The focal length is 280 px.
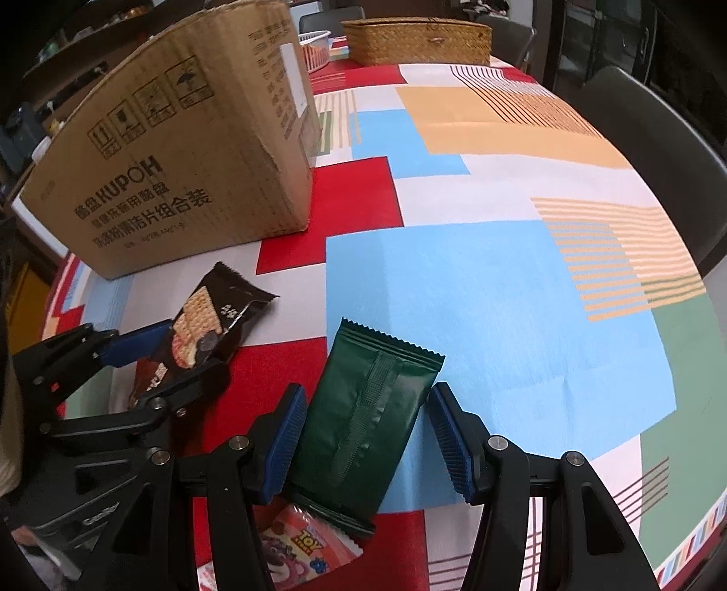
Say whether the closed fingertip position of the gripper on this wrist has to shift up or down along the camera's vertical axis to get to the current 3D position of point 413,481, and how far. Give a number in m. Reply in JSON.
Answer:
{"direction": "down", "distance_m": 0.039}

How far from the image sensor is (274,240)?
0.591 ft

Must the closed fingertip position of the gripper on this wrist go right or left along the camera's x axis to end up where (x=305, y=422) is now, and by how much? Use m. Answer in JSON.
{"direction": "left", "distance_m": 0.028}

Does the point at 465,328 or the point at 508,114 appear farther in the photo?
the point at 508,114

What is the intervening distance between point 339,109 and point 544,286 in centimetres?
29.0

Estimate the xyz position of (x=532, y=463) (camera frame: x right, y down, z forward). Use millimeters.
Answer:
(52, 47, 68)

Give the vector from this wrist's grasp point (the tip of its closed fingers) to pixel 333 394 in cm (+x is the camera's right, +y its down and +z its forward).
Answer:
(-1.6, -0.1, -1.1)

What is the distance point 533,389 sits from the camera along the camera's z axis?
0.119 meters

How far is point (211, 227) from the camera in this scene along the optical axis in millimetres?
159

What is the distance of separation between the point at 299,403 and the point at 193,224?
138mm

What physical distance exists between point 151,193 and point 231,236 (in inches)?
2.61

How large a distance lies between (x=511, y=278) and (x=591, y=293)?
6.0 cm

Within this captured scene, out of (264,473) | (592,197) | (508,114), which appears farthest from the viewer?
(508,114)

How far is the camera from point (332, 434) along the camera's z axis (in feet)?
0.367

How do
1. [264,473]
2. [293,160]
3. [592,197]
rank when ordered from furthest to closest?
[592,197]
[293,160]
[264,473]

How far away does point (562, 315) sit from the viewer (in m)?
0.133

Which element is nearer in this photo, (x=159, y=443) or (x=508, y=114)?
(x=159, y=443)

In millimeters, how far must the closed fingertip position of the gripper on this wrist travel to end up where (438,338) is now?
43

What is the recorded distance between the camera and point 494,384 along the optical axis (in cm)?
12.4

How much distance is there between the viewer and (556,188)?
17.6 cm

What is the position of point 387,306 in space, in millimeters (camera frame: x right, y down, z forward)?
(11, -4, 149)

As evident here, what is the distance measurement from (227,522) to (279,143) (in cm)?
15.8

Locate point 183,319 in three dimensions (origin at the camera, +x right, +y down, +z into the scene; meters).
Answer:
(-0.113, 0.004, 0.145)

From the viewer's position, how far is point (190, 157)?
0.349ft

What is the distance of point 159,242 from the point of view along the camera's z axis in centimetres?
16.2

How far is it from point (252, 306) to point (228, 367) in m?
0.038

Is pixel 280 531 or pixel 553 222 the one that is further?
pixel 553 222
